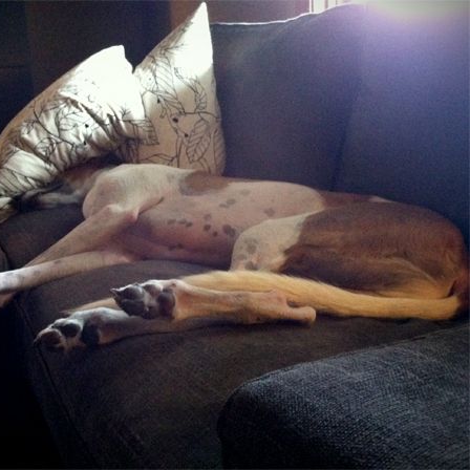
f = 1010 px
Q: How far into the scene is the spot at pixel [396, 219], counting from the camera (meters)? Answer in JSON.
A: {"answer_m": 1.84}
Q: How far into the scene is the couch back cushion near [287, 93], counting from the camera (meters)? Answer in JSON.
A: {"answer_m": 2.19}
Q: How far into the scene is the spot at pixel [128, 343], counting from the camera (meters)? Answer in JSON.
A: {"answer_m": 1.64}
Q: How far into the scene is the white pillow near [65, 130], counting from the camera (meters)? Answer in JSON.
A: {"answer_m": 2.42}
Q: How far into the scene is the spot at pixel [329, 118], counting from the camera (meters)? Answer in JSON.
A: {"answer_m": 2.10}
Q: How far into the scene is the spot at pixel [198, 218], counting from the camera (meters)? Answer in JSON.
A: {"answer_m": 2.15}
Q: Straight-line distance, the white pillow near [65, 130] to the couch back cushion near [287, 93] (meters)? Answer in JSON.
A: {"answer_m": 0.56}
